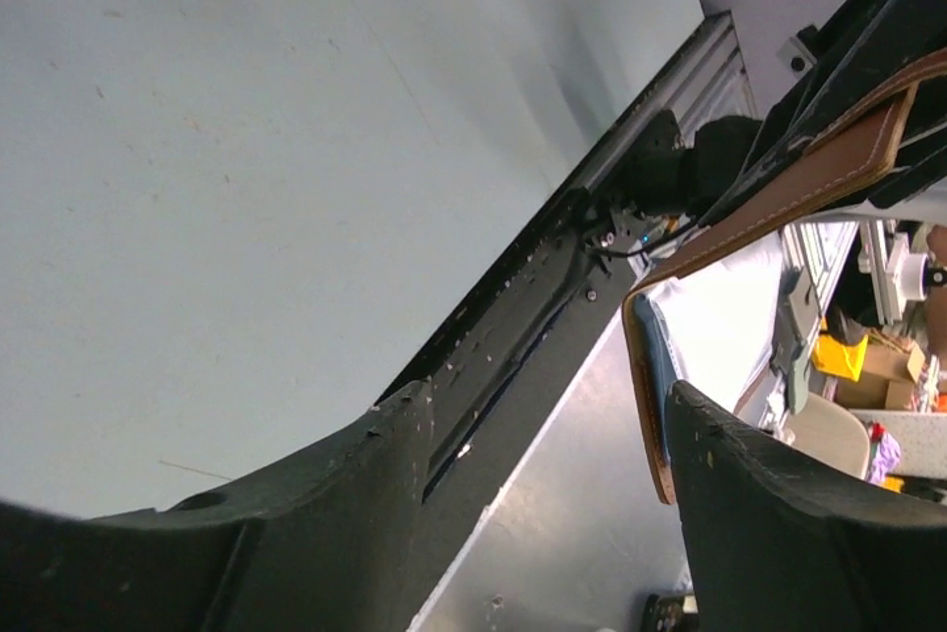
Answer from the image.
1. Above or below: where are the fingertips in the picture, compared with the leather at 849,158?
below
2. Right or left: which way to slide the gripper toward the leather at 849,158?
right
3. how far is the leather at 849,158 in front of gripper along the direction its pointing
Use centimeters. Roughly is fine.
3
